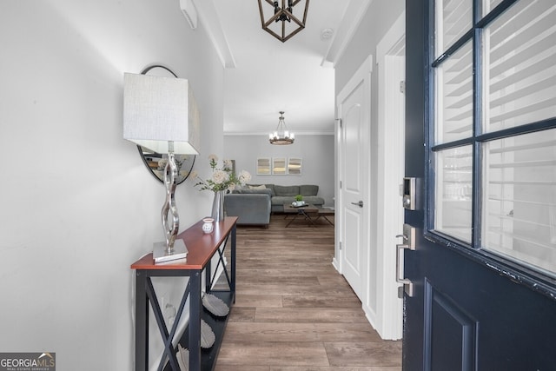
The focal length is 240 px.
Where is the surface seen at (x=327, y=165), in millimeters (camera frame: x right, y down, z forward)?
(1735, -694, 8398)

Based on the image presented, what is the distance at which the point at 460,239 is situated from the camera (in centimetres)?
60

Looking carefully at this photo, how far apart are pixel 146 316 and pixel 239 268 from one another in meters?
2.00

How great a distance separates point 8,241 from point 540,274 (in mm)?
1193

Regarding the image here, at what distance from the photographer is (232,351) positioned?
5.34 ft

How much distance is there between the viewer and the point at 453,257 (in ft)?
1.97

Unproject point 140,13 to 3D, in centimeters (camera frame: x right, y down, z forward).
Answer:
(-70, -87, 123)

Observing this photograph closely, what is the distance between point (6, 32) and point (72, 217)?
0.55 m

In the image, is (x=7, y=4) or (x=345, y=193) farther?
(x=345, y=193)

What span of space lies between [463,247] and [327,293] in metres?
2.07

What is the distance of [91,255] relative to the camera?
920 mm

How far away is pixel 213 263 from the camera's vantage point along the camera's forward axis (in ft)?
9.09

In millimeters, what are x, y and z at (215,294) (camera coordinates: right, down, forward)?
(-570, 1004, 2219)

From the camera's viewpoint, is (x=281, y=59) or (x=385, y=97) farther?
(x=281, y=59)

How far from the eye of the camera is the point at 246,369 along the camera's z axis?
4.85 ft

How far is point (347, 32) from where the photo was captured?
7.86 feet

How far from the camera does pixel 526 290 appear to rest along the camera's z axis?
1.37ft

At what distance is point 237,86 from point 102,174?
3651 millimetres

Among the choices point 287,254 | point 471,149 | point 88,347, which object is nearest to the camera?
point 471,149

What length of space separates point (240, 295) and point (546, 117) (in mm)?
2419

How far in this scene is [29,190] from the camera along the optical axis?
0.70 meters

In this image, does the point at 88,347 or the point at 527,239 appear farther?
the point at 88,347

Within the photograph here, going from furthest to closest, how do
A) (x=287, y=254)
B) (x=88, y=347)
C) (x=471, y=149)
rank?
(x=287, y=254) > (x=88, y=347) > (x=471, y=149)
